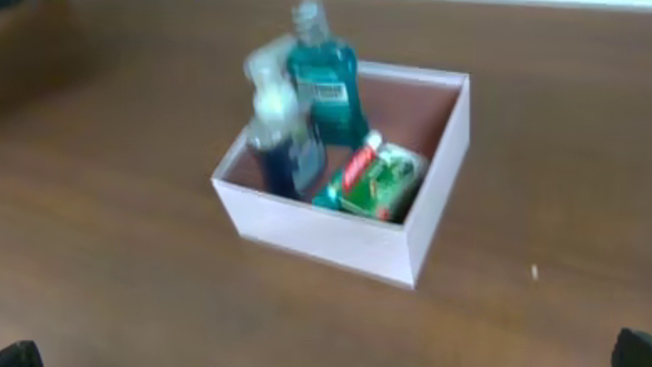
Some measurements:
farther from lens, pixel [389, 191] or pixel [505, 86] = pixel [505, 86]
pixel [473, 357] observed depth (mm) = 451
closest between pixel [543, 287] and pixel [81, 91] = pixel [543, 287]
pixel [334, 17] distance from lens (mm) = 812
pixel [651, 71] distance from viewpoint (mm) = 620
